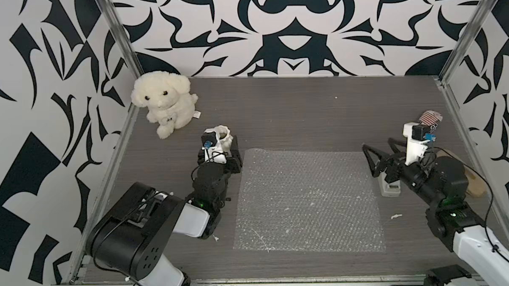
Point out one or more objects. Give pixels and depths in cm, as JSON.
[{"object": "white plush dog toy", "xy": [167, 99], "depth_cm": 95.0}]
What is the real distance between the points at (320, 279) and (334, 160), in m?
0.342
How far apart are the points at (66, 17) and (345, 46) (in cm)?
86.5
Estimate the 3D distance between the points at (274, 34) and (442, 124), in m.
0.652
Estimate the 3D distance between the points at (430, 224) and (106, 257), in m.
0.577
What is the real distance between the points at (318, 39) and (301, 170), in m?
0.469
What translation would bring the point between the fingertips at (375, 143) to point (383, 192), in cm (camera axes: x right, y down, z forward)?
5.8, 15.2, 11.7
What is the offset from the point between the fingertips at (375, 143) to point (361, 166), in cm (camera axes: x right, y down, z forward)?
1.0, 8.9, 18.1
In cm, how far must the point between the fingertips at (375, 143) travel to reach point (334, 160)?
22.3
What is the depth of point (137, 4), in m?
1.025
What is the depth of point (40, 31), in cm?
75.3
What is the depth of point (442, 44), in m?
1.150
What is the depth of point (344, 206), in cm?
90.9
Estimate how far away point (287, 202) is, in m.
0.920
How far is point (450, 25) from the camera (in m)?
1.097
